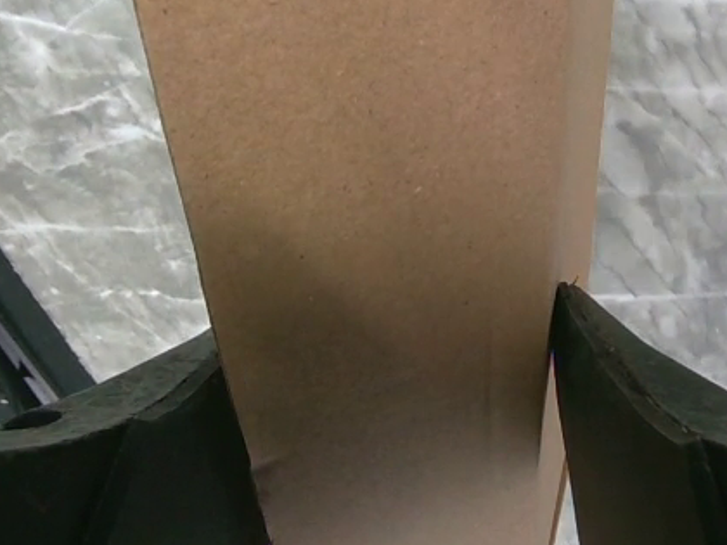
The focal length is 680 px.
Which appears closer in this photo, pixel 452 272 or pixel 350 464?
pixel 452 272

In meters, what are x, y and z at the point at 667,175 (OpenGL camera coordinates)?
(0.102, 0.032, -0.216)

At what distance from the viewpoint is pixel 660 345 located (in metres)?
0.246

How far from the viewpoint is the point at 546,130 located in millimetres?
81

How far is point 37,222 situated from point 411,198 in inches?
7.73

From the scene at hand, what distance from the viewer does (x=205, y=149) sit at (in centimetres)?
7.8

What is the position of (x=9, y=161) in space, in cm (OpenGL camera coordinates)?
(-11.4, 3.7, -23.3)

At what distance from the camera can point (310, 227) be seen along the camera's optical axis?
0.085 metres

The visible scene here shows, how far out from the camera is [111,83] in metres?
0.218

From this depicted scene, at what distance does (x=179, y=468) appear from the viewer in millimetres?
85

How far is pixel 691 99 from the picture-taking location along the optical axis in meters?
0.203

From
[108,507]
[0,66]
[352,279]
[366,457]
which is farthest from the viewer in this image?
[0,66]

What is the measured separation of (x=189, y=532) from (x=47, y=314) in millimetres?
196

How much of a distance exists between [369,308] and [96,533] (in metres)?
0.041

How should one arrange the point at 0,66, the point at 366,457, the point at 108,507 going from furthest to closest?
the point at 0,66, the point at 366,457, the point at 108,507

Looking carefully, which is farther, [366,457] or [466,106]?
[366,457]

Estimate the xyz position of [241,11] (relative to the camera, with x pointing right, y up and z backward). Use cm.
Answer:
(-1.3, 2.7, -7.1)

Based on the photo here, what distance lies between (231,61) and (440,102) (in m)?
0.024

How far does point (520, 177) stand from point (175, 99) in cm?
4.1

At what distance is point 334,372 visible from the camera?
3.98 inches

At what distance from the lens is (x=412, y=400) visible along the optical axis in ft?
0.350

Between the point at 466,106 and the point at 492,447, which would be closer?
the point at 466,106
